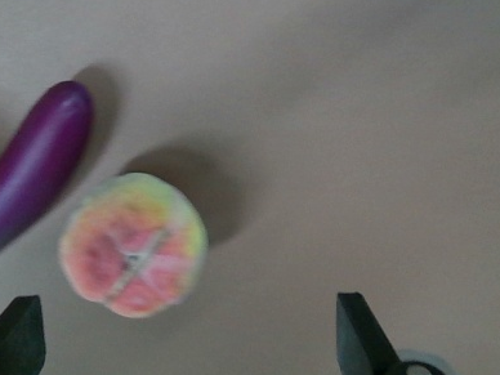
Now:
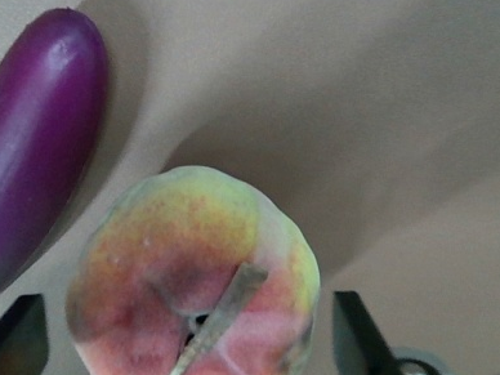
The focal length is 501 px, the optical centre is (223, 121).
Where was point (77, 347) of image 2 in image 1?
[67, 267]
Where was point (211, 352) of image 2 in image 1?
[139, 275]
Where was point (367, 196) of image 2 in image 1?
[246, 198]
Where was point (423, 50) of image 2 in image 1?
[280, 115]
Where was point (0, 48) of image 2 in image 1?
[27, 92]
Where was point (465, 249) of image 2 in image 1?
[305, 234]
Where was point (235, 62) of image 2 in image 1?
[169, 113]
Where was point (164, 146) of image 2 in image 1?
[124, 158]
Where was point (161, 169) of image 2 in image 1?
[121, 172]
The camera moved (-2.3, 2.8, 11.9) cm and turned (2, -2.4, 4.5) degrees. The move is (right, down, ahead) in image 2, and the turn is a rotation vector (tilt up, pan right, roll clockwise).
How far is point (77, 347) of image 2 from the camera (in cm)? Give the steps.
In image 1: (67, 267)
Lens distortion: small
Without the rotation = (67, 267) rotated by (-2, 2.4, -4.5) degrees = (101, 295)
Disparity in y = 295 - 347 = -52 px
Pixels from centre = 295 - 121 = 174 px
Depth = (focal length * move down - pixels from centre * move ahead) / disparity = (501 * 2.8 - 174 * 11.9) / (-52) = (1402.8 - 2070.6) / (-52) = -667.8 / (-52) = 12.8 cm
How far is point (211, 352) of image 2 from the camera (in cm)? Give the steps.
In image 1: (139, 275)
Lens distortion: small
Without the rotation = (139, 275) rotated by (-2, 2.4, -4.5) degrees = (173, 299)
Disparity in y = 299 - 352 = -53 px
Pixels from centre = 299 - 121 = 178 px
Depth = (focal length * move down - pixels from centre * move ahead) / disparity = (501 * 2.8 - 178 * 11.9) / (-53) = (1402.8 - 2118.2) / (-53) = -715.4 / (-53) = 13.5 cm
